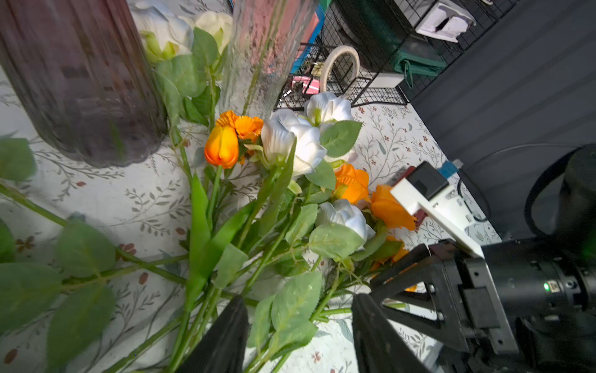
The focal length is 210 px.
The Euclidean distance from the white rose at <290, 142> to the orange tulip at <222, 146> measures 2.8 in.
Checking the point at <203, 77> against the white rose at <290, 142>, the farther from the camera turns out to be the point at <203, 77>.
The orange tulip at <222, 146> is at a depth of 8.4 in.
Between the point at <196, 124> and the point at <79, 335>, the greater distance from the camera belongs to the point at <196, 124>.
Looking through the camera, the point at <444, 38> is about 15.3 in away.
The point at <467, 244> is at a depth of 7.0 in.
